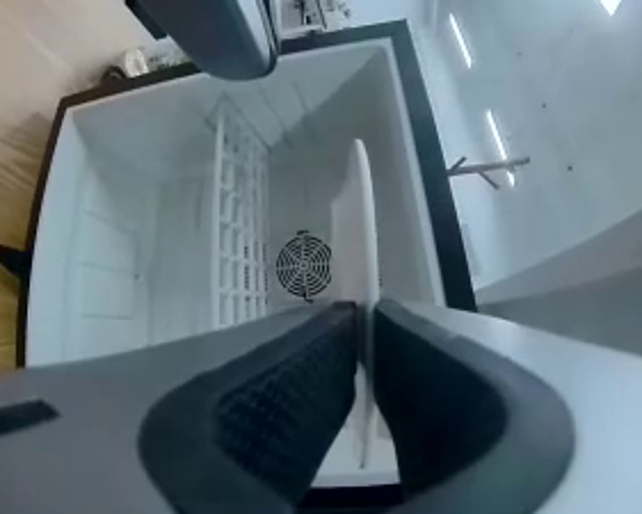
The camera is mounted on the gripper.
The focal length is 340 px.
<question>Estimate the true distance between the surface at (496, 241) and the surface at (602, 266).
A. 214in
B. 99in
C. 145in
D. 67in</question>
<answer>C. 145in</answer>
<question>From where the camera is, is the surface at (554, 10) the more distant one compared to the surface at (602, 266)?
A. No
B. Yes</question>
<answer>B. Yes</answer>
<question>Need depth of the surface at (67, 247) from the camera.
A. 48in
B. 15in
C. 33in
D. 22in</question>
<answer>B. 15in</answer>
<question>For this image, is the surface at (55, 213) less than 34in away from the camera?
A. No
B. Yes</question>
<answer>B. Yes</answer>
<question>how far is the surface at (55, 213) from the surface at (554, 10) in real life
A. 174in
B. 103in</question>
<answer>A. 174in</answer>
